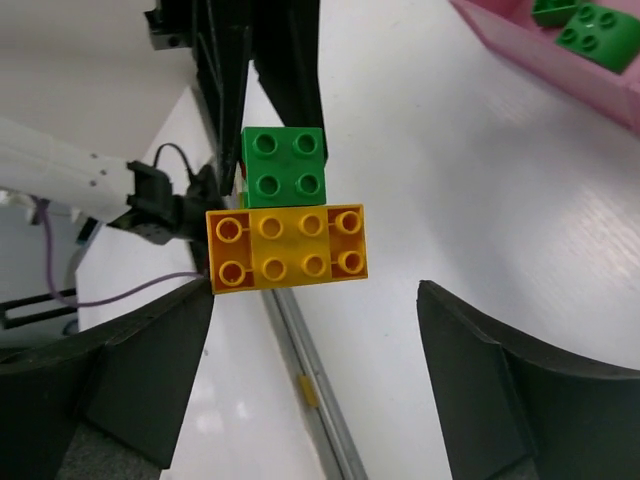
* **pixel (353, 440) or pixel (163, 151) farther away:** pixel (163, 151)
* **pixel (10, 262) depth:** 230.2cm
* **deeper of pixel (341, 122) and pixel (317, 221):** pixel (341, 122)
* **range pixel (103, 345) to pixel (341, 122):** 40.0cm
* **more distant of pixel (103, 345) / pixel (590, 117):** pixel (590, 117)
